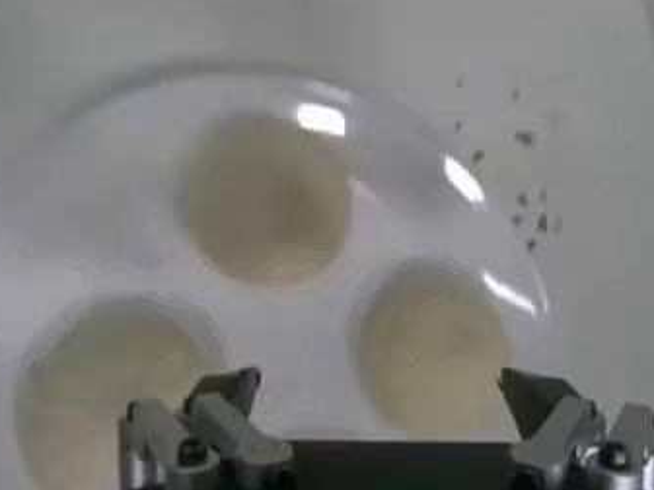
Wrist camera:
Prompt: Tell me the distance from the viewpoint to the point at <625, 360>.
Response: About 15.8 inches.

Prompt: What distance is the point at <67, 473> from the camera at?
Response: About 10.8 inches.

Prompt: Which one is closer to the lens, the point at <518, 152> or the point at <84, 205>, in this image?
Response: The point at <84, 205>.

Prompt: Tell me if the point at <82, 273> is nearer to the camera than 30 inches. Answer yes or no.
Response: Yes.

